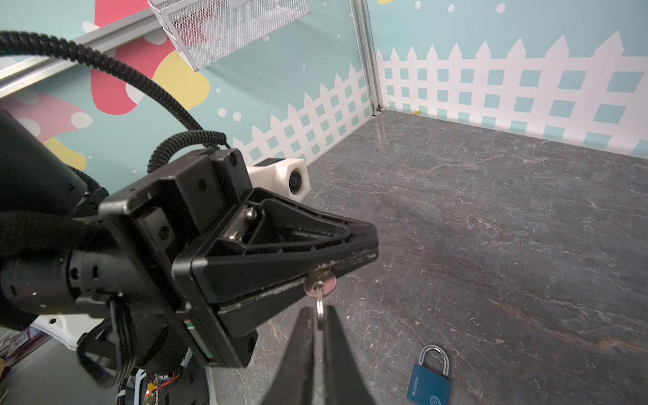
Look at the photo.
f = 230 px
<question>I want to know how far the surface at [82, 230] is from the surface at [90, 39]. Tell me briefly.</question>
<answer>That's roughly 47.2 centimeters.</answer>
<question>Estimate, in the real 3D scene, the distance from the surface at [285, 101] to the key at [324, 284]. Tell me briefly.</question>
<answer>Just about 61.7 centimeters.</answer>
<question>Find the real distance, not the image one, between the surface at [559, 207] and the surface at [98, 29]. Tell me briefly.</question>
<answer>It's about 80.2 centimeters.</answer>
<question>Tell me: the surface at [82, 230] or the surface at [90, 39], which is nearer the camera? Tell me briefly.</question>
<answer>Looks like the surface at [82, 230].</answer>
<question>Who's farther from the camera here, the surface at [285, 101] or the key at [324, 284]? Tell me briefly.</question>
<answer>The surface at [285, 101] is further.</answer>
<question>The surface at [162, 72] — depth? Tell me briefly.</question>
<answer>It's about 47.6 centimeters away.</answer>
